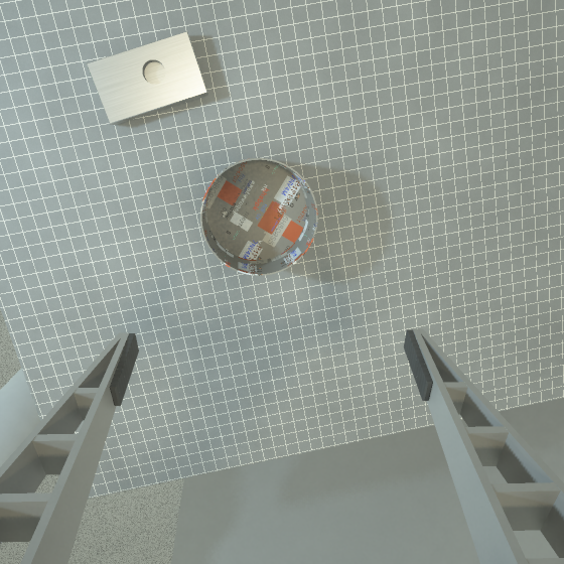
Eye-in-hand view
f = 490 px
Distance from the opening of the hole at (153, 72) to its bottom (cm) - 0.8 centimeters
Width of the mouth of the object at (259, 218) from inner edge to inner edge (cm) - 7.6 centimeters
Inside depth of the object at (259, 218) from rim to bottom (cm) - 4.1 centimeters
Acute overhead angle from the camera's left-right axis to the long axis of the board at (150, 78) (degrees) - 17 degrees
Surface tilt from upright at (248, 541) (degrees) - 0 degrees
